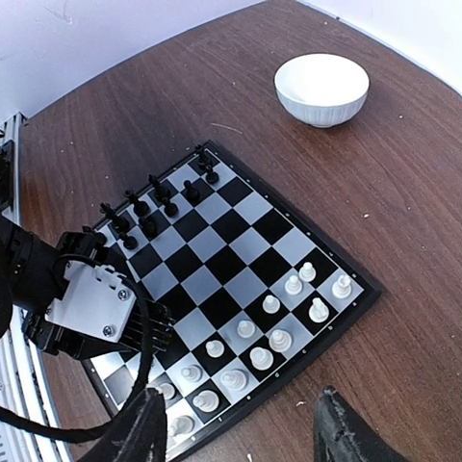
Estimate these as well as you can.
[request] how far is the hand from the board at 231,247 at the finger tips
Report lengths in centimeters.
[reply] about 24.5 cm
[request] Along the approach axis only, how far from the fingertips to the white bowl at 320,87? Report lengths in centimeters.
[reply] about 40.6 cm
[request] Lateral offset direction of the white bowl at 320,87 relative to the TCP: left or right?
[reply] right
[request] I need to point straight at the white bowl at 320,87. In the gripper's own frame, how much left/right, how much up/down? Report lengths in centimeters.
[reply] right by 12.1 cm, up by 10.1 cm
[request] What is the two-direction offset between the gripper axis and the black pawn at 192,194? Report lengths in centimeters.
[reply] left by 4.9 cm, down by 2.7 cm
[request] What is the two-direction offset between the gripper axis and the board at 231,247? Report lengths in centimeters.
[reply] left by 0.4 cm, down by 6.5 cm
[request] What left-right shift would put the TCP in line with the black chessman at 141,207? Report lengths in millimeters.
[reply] left by 110 mm
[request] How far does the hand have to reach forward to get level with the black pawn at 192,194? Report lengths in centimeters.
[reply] about 29.3 cm
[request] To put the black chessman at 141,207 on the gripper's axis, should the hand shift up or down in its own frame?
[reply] down
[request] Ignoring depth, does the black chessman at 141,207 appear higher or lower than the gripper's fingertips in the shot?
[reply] higher
